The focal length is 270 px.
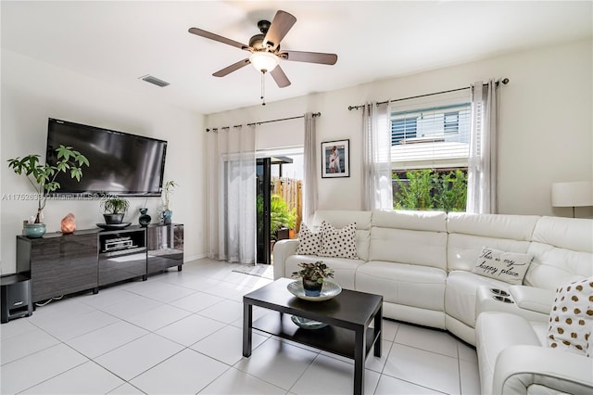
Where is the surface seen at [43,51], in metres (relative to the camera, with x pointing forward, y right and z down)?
(2.98, -2.75, -1.58)

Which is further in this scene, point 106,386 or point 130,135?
point 130,135

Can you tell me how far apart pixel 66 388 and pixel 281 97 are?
161 inches

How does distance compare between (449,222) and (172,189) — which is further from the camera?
(172,189)

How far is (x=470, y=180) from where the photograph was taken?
3143mm

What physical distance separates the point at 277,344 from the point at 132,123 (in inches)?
150

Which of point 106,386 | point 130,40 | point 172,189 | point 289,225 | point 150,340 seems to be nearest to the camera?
point 106,386

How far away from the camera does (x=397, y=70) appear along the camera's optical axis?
11.2 feet

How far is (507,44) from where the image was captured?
2.80 metres

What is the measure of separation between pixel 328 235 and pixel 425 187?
142 cm

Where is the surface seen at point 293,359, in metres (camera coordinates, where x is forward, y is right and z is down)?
(2.05, -0.02, 1.21)

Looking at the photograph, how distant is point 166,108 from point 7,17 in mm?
2264

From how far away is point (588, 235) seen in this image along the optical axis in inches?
83.0

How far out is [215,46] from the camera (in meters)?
2.85

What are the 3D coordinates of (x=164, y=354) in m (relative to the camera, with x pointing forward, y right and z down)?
(2.10, -1.01, 1.20)

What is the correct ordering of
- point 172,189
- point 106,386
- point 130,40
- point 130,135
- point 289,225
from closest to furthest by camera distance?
point 106,386 → point 130,40 → point 130,135 → point 172,189 → point 289,225

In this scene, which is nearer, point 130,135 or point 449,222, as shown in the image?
point 449,222

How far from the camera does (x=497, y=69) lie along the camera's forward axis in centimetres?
308

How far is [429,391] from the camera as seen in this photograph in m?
1.71

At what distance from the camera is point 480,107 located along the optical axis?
3.10 metres

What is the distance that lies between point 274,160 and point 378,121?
2.59 meters

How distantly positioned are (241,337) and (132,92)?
12.6ft

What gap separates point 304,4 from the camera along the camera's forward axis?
2.22 m
